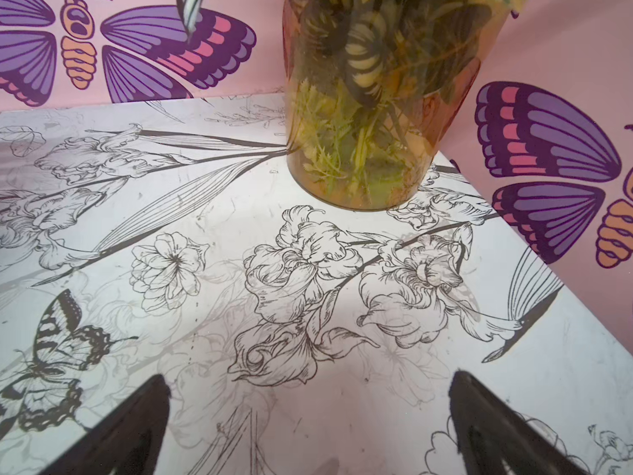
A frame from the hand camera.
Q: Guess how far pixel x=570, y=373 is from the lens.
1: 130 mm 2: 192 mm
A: 2: 192 mm
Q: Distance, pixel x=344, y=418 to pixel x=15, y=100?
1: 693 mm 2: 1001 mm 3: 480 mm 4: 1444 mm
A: 3: 480 mm
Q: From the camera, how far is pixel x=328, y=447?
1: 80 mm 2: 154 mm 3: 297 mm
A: 2: 154 mm
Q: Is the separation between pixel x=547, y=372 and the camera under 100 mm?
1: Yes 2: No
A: 2: No
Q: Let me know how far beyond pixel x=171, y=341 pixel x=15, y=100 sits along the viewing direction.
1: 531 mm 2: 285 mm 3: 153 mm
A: 3: 153 mm
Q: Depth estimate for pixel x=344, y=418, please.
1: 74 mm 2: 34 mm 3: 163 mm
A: 3: 163 mm
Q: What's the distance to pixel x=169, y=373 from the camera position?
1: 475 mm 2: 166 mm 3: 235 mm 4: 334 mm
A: 2: 166 mm
